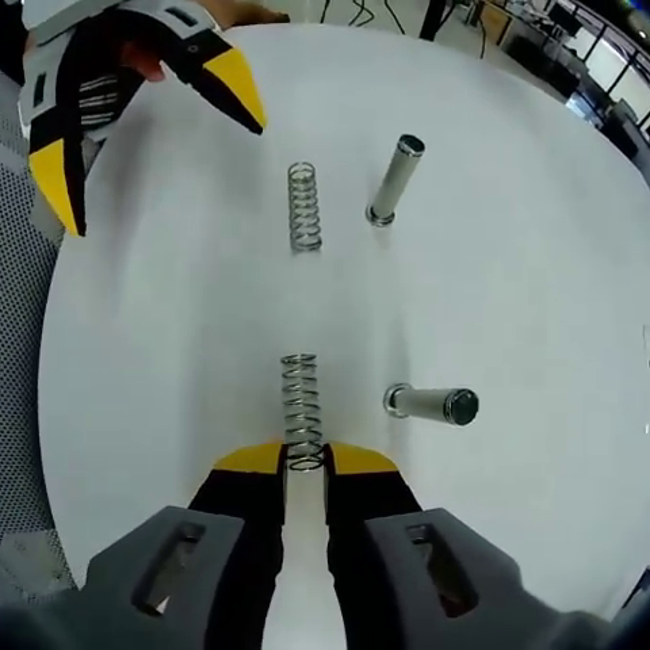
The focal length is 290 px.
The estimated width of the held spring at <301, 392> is 16 mm.
